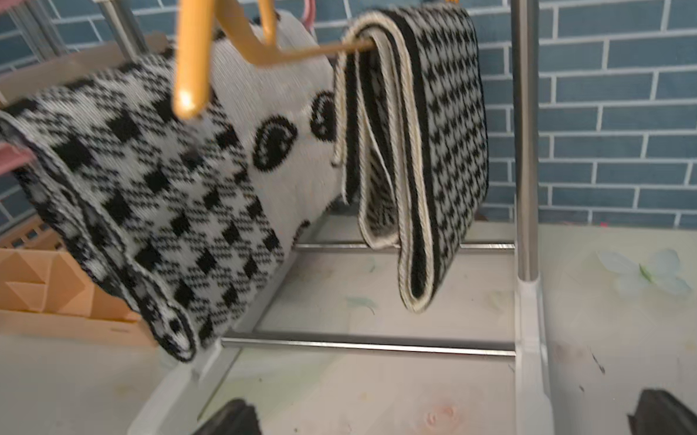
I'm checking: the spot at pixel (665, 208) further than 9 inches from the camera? Yes.
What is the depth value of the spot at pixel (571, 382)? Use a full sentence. Judging by eye, the spot at pixel (571, 382) is 15.0 inches from the camera.
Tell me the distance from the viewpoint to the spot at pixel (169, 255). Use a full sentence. The camera sees the spot at pixel (169, 255) at a depth of 14.2 inches.
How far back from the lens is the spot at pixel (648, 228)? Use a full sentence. The spot at pixel (648, 228) has a depth from the camera of 20.4 inches.
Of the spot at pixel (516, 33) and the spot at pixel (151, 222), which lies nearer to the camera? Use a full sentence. Measured from the camera, the closer of the spot at pixel (516, 33) and the spot at pixel (151, 222) is the spot at pixel (516, 33).
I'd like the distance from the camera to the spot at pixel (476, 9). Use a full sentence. The estimated depth of the spot at pixel (476, 9) from the camera is 18.4 inches.
